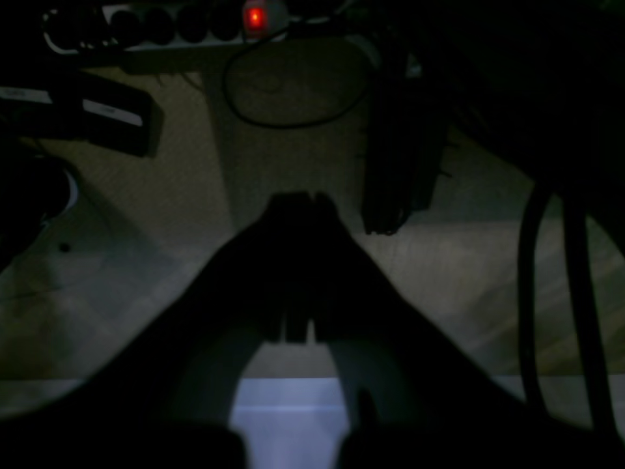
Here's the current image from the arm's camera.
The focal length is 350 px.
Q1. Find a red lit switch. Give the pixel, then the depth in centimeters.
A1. (256,18), 40.0 cm

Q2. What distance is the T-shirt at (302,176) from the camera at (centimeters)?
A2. Not in the image.

